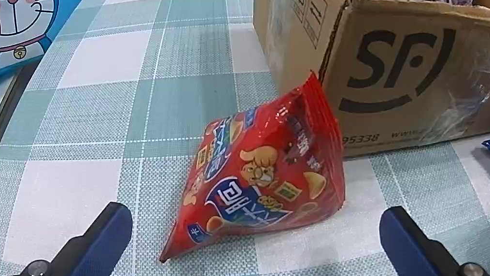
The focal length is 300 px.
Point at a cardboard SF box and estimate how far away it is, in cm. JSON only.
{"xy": [409, 73], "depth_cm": 12.0}
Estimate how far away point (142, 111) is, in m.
0.194
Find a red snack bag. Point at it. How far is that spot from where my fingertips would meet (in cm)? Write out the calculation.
Where the fingertips would meet: at (254, 196), depth ≈ 13.1 cm
Red snack bag: at (267, 168), depth ≈ 10.3 cm
Ahead = object depth - fingertip depth = 10.3 - 13.1 = -2.8 cm
Right of the fingertips ≈ 0.5 cm
Down from the fingertips ≈ -1.7 cm
Total distance = √(ahead² + right² + down²) = √((-2.8)² + 0.5² + (-1.7)²) = 3.3 cm
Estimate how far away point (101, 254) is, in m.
0.080
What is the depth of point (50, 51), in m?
0.244
